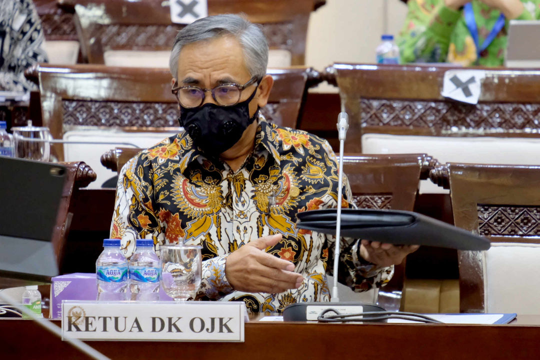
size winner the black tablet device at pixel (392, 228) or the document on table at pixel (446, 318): The document on table.
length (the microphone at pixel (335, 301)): 0.34 m.
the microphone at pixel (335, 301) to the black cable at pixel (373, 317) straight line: 0.16 m.
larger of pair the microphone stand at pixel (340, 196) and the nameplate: The microphone stand.
